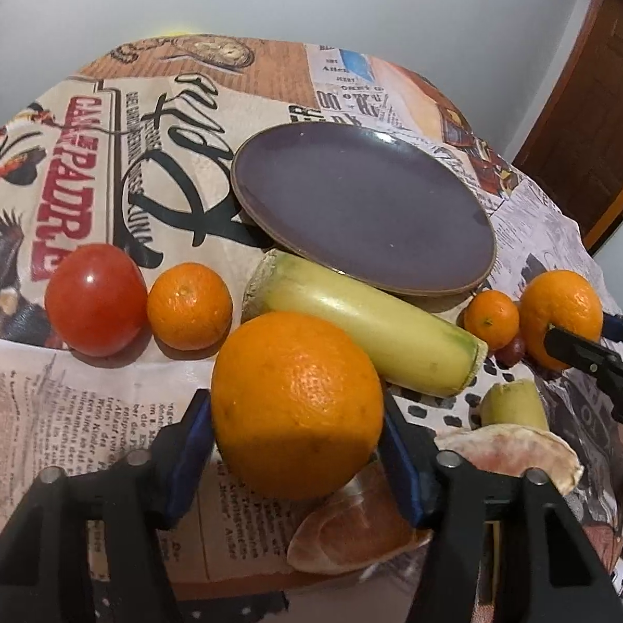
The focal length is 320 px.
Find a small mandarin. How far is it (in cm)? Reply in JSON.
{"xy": [189, 306], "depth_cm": 12.2}
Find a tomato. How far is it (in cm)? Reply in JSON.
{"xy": [96, 299], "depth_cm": 10.6}
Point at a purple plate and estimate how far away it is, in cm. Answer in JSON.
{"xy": [367, 202], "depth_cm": 21.5}
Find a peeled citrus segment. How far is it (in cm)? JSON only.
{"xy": [510, 455], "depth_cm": 8.6}
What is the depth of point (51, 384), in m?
0.10
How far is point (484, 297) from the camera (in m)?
0.16
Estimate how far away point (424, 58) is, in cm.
105.5
